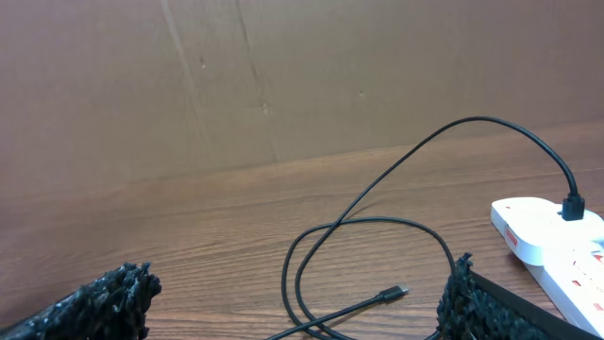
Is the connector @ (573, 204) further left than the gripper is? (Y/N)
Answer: N.
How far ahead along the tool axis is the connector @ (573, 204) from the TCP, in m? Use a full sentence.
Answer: Looking down the gripper's axis, the fingertips are behind the connector @ (573, 204) by 0.151 m.
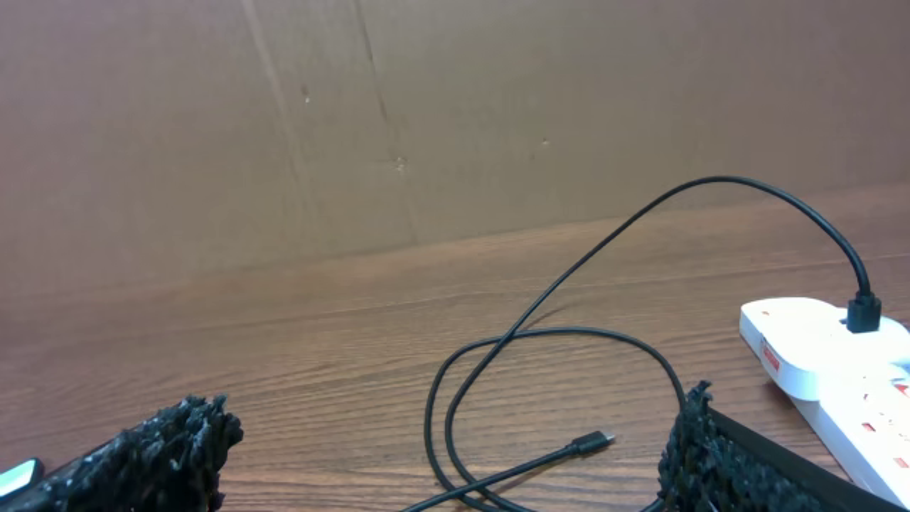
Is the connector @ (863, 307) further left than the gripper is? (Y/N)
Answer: N.
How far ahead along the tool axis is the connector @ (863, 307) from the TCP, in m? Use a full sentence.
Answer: Looking down the gripper's axis, the fingertips are behind the connector @ (863, 307) by 0.151 m.
